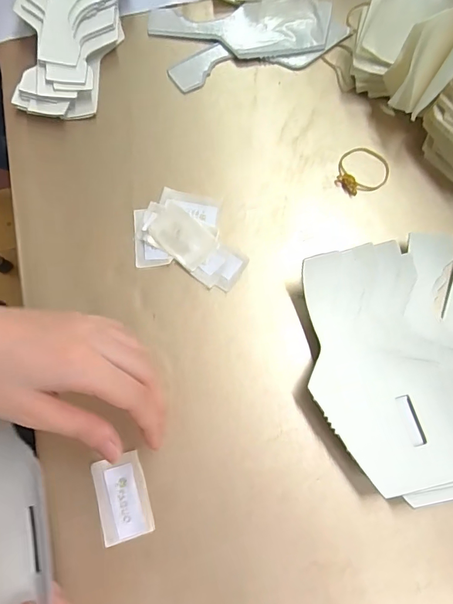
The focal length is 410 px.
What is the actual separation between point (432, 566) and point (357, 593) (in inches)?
2.17

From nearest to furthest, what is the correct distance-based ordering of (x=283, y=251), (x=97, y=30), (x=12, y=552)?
(x=12, y=552) → (x=283, y=251) → (x=97, y=30)

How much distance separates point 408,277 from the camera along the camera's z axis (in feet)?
1.100

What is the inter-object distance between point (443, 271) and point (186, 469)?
0.255 meters

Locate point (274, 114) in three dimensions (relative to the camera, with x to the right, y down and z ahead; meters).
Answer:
(0.045, -0.174, 0.381)

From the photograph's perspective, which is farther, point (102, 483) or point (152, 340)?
point (152, 340)

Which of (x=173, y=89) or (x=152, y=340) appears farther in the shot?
(x=173, y=89)

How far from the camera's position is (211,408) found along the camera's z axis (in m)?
0.311

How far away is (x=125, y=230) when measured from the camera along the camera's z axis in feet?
1.151

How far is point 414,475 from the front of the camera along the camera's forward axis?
278 mm

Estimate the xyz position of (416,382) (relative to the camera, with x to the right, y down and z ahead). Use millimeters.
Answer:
(139, 59, 302)

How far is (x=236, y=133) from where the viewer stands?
37.4 centimetres

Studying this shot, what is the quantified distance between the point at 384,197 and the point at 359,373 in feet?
0.536

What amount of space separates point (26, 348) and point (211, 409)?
0.474 ft

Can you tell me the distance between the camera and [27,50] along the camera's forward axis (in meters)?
0.406

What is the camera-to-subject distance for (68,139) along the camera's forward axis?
0.380 metres

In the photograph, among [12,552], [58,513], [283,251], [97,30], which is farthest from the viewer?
[97,30]

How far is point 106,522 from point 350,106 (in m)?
0.405

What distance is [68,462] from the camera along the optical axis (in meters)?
0.294

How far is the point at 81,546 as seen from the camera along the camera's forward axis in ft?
0.909

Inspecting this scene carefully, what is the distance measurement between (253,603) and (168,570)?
0.060 metres

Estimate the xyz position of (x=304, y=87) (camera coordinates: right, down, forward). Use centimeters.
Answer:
(7.4, -20.5, 39.3)

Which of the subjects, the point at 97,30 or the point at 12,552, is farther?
the point at 97,30
